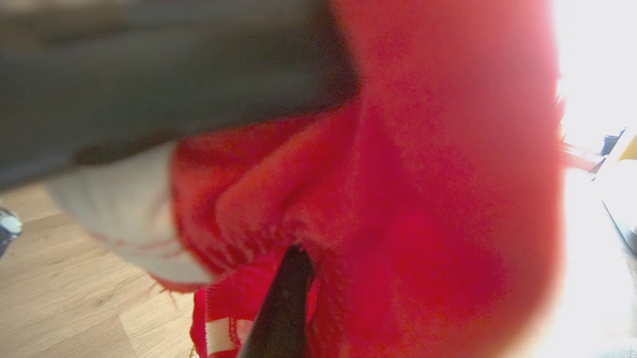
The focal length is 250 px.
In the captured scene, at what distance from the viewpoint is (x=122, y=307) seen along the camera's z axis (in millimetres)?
541

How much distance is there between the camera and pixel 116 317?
19.93 inches

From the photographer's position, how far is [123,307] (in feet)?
1.775
